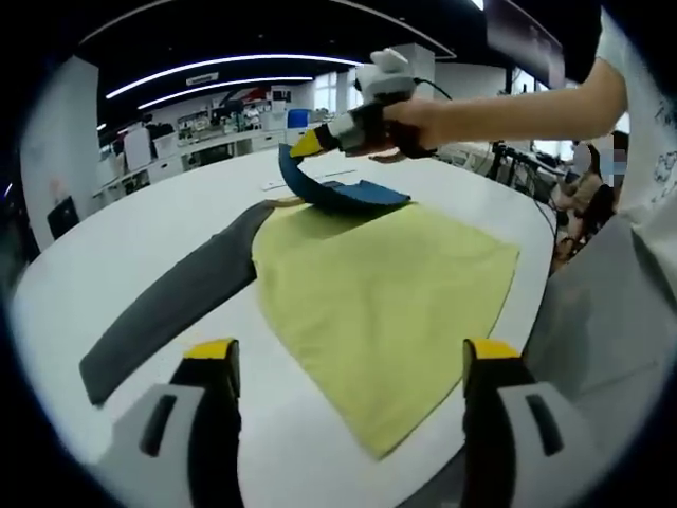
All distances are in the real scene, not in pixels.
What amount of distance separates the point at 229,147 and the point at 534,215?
3.55m

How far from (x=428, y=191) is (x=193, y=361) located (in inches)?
22.12

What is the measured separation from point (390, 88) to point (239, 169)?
2.226 feet

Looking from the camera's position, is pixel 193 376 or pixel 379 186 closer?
pixel 193 376

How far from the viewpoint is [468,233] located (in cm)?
35.4

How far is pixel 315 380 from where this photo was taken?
15.8 centimetres

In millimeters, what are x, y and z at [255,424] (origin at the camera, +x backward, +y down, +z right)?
(-119, 133, -71)

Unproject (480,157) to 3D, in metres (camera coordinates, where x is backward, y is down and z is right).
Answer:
(-2.003, -1.018, 1.454)

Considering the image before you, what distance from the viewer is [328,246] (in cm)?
31.2

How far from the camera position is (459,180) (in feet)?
2.10

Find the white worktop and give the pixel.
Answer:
(127, 243)

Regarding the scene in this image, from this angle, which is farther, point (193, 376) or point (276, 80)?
point (276, 80)

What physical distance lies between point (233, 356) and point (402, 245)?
271mm

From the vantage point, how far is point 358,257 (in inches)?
11.50

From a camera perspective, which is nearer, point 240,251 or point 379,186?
point 240,251

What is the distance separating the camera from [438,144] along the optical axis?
0.802 feet

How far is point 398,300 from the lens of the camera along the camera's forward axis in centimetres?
23.3

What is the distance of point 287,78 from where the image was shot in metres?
5.02
